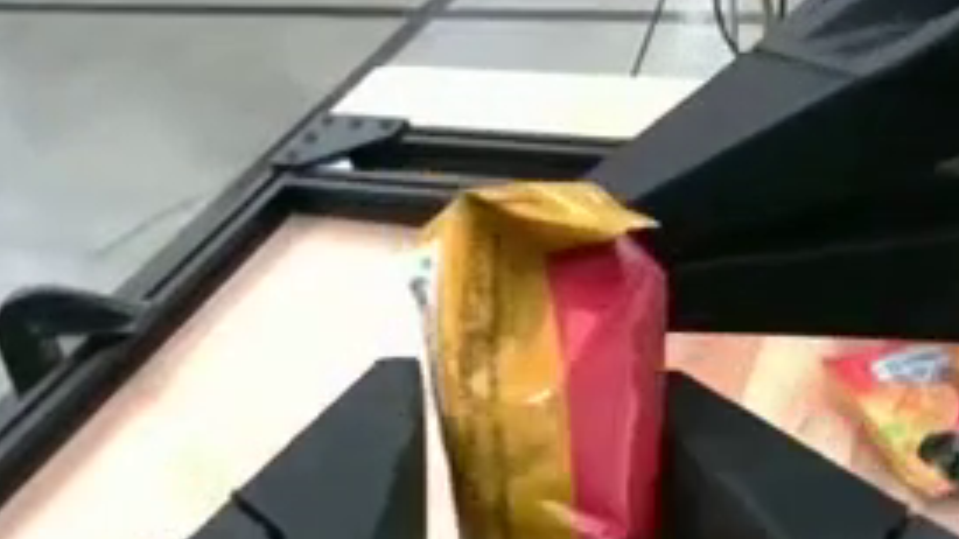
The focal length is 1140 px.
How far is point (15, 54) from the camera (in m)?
3.14
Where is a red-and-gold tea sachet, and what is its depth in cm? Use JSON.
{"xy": [544, 365], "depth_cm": 9.0}
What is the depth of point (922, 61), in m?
0.11
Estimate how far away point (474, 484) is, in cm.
9.0
